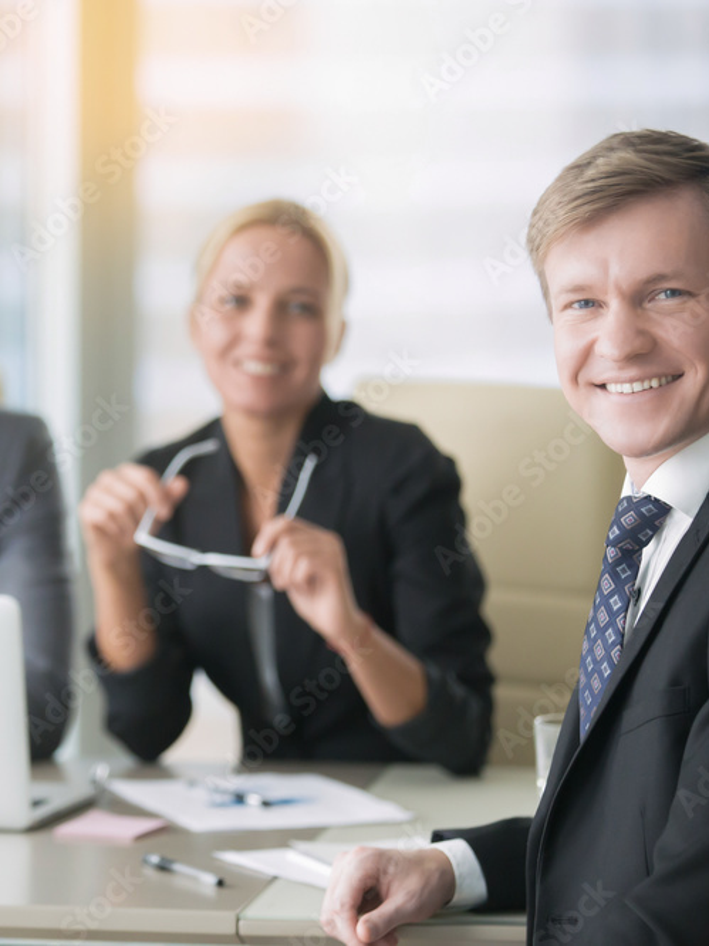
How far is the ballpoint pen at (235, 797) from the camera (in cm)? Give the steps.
Edge pixels: (206, 787), (272, 803)
Physical size across the line of sight: about 6.2 cm
Size in pixels = sqrt((272 - 206)^2 + (803 - 787)^2) = 68 px
Focal length: about 3520 px
Distance = focal length * physical size / size in pixels = 3520 * 6.2 / 68 = 320.9 cm
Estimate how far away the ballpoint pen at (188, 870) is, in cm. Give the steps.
Edge pixels: (142, 858), (225, 882)
Physical size across the line of sight: about 7.4 cm
Size in pixels = sqrt((225 - 142)^2 + (882 - 858)^2) = 86 px
Distance = focal length * physical size / size in pixels = 3520 * 7.4 / 86 = 302.9 cm
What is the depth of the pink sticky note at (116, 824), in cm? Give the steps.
Edge pixels: (52, 833), (167, 825)
Physical size across the line of sight: about 10.2 cm
Size in pixels = sqrt((167 - 52)^2 + (833 - 825)^2) = 115 px
Distance = focal length * physical size / size in pixels = 3520 * 10.2 / 115 = 312.2 cm
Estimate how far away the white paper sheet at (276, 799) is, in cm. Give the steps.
Edge pixels: (104, 786), (410, 818)
Physical size across the line of sight: about 28.0 cm
Size in pixels = sqrt((410 - 104)^2 + (818 - 786)^2) = 308 px
Distance = focal length * physical size / size in pixels = 3520 * 28.0 / 308 = 320.0 cm
